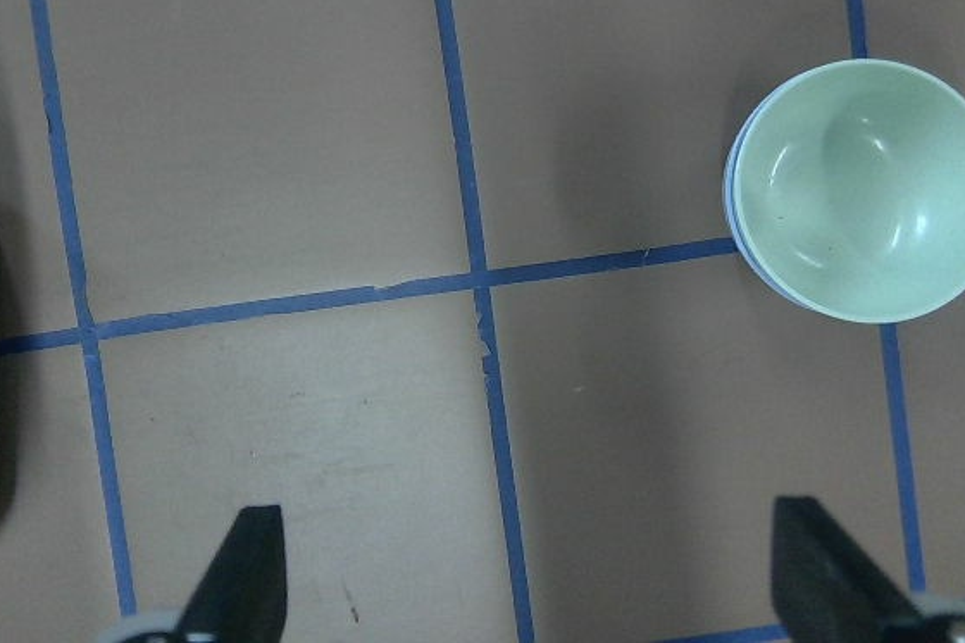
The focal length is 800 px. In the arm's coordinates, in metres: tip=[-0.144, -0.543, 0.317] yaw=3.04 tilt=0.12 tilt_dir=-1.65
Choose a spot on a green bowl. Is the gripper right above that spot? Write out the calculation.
Green bowl: pixel (864, 173)
Spot straight below the gripper: (489, 334)
Gap right in the image ≈ 0.220 m
Gap up in the image ≈ 0.091 m
Image right, in the arm's axes = (cos(yaw), sin(yaw)) = (cos(3.04), sin(3.04)) = (-0.995, 0.101)
Image up, in the arm's axes = (-sin(yaw), cos(yaw)) = (-0.101, -0.995)
Move = gap right · image right + gap up · image up = 0.220 · (-0.995, 0.101) + 0.091 · (-0.101, -0.995) = (-0.228, -0.068) m
Target = tip + move = (-0.144, -0.543) + (-0.228, -0.068) = (-0.372, -0.611) m
Length of the move = √((-0.228)² + (-0.068)²) = 0.238 m
Lined up (within 0.02 m)? 0.238 ≥ 0.02, so no
